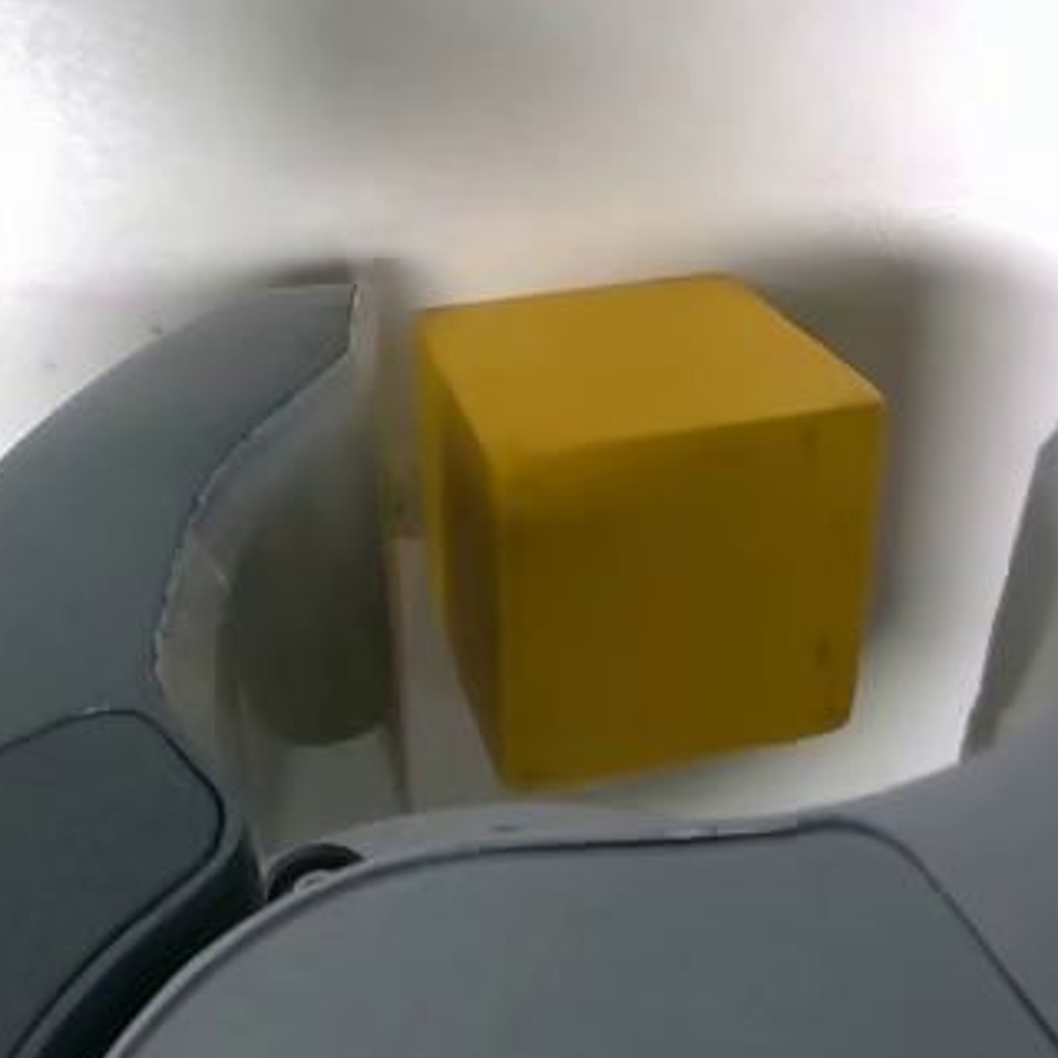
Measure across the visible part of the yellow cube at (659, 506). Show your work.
Real span ≈ 5.2 cm
Edge pixels: (631, 286), (692, 761)
Span in pixels = √((692 − 631)² + (761 − 286)²) = 479 px
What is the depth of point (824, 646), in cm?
12.8
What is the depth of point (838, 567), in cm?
12.5
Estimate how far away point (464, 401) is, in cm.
12.4
